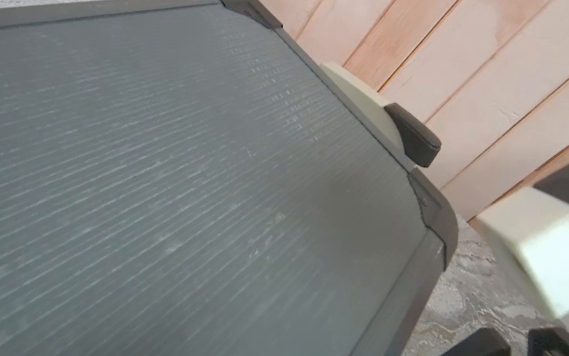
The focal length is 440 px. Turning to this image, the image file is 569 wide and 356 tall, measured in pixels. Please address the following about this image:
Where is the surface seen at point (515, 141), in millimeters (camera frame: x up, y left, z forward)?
(37, -256, 532)

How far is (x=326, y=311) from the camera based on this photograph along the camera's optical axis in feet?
0.552

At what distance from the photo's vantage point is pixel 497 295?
45.4cm

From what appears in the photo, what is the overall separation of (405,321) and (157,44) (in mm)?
163

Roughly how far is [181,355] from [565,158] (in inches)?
20.44

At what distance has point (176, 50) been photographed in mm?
215

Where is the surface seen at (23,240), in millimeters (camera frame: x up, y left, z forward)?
(-17, 75, 117)

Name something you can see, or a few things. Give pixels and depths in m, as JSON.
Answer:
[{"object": "lid", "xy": [24, 194], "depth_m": 0.126}]

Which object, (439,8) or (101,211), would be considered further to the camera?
(439,8)

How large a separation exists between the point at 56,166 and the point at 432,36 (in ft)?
1.581

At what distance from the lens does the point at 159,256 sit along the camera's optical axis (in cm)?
14.0

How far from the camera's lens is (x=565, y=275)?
5.24 inches

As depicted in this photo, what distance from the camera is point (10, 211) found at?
120mm

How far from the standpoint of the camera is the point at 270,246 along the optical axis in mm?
172

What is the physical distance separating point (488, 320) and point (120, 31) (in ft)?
1.267

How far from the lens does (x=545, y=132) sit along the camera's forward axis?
51.7cm

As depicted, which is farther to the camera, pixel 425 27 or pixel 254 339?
pixel 425 27

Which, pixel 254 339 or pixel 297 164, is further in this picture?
pixel 297 164
